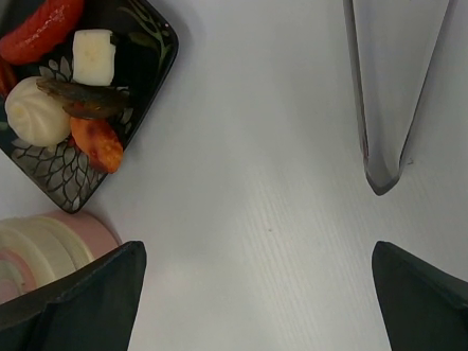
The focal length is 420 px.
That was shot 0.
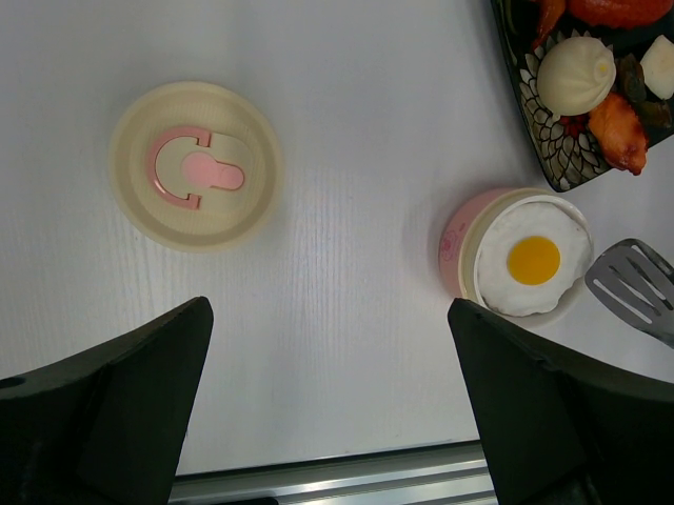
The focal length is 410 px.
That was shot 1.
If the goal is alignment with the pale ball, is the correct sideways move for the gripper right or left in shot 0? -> left
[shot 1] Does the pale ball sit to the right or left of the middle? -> right
